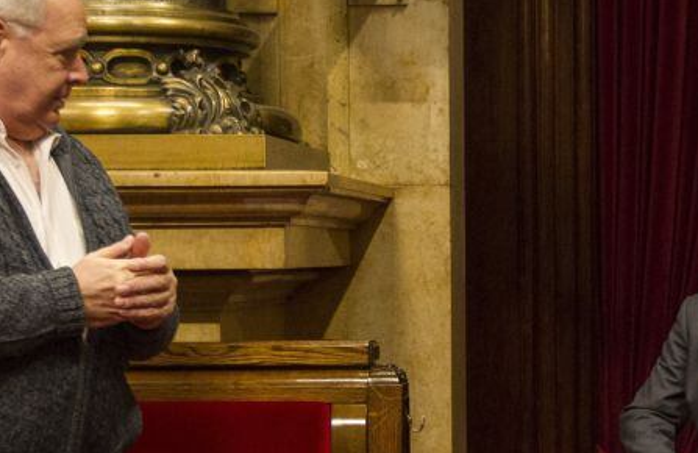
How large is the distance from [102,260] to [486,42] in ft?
8.05

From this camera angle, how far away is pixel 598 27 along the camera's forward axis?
470 centimetres

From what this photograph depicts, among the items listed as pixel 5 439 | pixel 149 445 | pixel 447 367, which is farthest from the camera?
pixel 447 367

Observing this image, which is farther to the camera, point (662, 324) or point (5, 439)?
point (662, 324)

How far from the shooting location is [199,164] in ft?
11.5

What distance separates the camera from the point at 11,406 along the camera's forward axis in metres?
2.41

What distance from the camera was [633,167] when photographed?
4.70 metres

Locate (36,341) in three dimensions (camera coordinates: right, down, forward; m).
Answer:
(-0.44, 0.16, 2.37)

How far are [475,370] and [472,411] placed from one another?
0.12 meters

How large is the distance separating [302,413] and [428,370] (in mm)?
911

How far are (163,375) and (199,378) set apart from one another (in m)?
0.07

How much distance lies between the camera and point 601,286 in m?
4.71

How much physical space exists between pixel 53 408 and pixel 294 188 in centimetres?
98

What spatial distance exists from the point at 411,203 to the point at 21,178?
173 cm

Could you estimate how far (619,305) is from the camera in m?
4.68

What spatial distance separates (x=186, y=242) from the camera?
3.38m

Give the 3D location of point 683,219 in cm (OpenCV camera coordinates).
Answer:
(94, -2, 467)

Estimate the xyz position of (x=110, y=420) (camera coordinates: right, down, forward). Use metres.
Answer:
(-0.36, 0.30, 2.54)

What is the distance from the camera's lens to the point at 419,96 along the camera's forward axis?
4.13 m

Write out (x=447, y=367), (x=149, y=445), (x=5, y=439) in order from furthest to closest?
(x=447, y=367)
(x=149, y=445)
(x=5, y=439)

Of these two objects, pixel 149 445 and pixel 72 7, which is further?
pixel 149 445

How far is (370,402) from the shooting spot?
316 centimetres

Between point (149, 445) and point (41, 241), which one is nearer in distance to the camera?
point (41, 241)
